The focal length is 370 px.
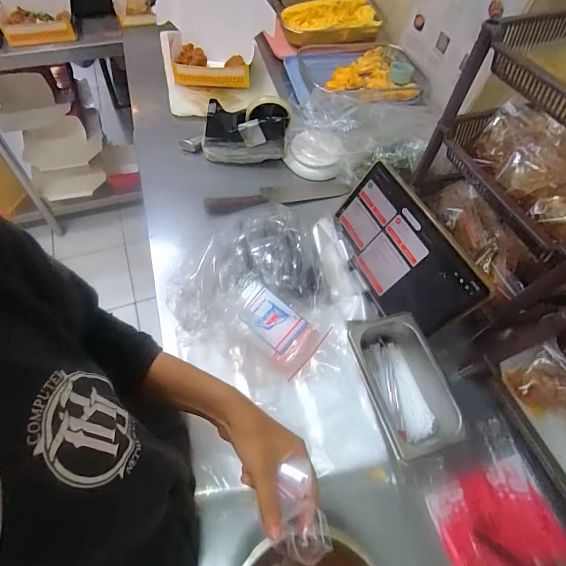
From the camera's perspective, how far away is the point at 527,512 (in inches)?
19.82

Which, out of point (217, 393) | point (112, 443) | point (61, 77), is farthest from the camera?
point (61, 77)

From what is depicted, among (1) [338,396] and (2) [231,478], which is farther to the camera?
(1) [338,396]

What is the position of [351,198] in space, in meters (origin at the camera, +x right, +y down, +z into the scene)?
(0.115, -0.145, 0.632)

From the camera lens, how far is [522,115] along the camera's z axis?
556 mm

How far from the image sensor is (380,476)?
1.654 feet

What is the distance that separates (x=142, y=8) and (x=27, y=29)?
33.3 centimetres

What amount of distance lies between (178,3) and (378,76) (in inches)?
22.91

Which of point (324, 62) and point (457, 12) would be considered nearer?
point (457, 12)

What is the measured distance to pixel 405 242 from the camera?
0.559 m

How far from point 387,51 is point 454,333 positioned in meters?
0.767

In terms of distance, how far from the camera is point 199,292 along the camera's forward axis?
58.3 centimetres

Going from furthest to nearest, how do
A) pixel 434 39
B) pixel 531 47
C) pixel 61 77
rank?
1. pixel 61 77
2. pixel 434 39
3. pixel 531 47

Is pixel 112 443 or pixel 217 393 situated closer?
pixel 112 443

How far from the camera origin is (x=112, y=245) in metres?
1.743

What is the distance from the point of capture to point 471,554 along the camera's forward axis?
1.580 ft

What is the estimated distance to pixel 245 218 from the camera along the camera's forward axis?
0.653 m

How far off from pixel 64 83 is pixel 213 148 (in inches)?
50.73

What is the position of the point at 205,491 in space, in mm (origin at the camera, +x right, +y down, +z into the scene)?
(-95, 250, 471)

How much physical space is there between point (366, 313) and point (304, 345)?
12.7 centimetres

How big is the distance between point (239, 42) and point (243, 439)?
1032 mm

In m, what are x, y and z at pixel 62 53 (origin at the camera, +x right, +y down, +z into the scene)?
(-0.675, -0.704, 1.042)

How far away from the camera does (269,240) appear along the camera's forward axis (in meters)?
0.603
